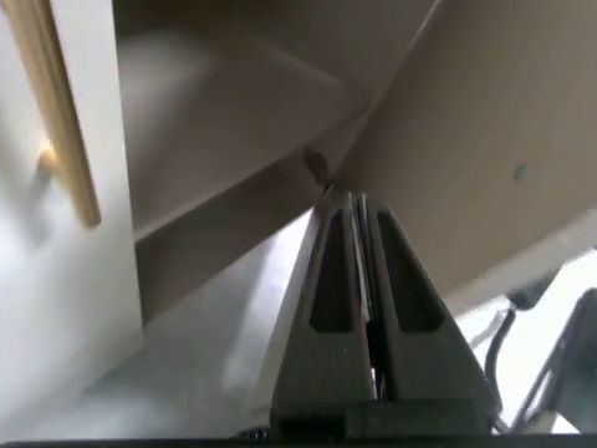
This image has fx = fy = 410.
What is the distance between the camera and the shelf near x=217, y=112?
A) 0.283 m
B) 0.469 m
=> B)
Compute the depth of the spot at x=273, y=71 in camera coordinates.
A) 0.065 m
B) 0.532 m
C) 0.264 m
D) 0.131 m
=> B)
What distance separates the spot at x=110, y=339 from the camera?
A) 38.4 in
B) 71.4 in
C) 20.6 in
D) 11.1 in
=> C)
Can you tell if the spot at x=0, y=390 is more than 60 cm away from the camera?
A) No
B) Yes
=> A)
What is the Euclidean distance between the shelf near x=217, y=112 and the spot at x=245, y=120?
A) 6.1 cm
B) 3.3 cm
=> B)
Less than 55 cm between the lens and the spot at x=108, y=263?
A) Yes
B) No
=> A)
